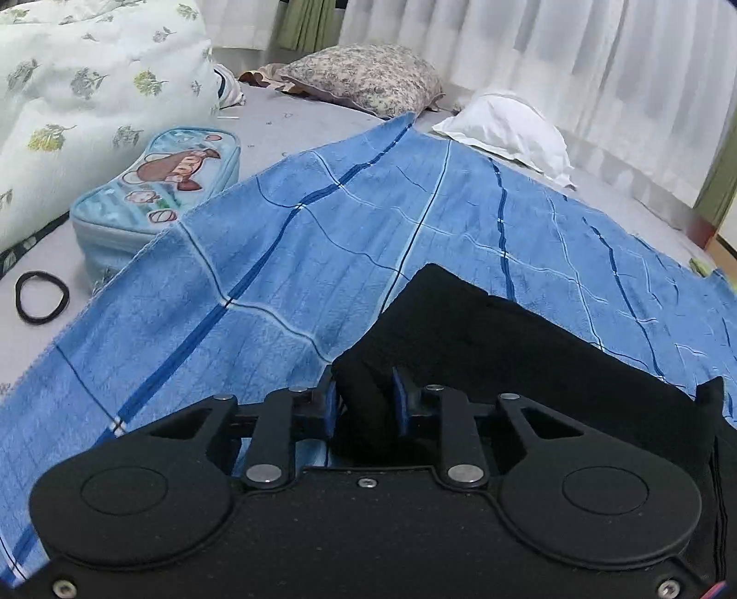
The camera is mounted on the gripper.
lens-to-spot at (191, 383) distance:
16.9 cm.
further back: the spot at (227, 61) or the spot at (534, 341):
The spot at (227, 61).
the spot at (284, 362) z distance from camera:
18.5 cm.
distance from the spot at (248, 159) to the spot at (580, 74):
151.8 cm.
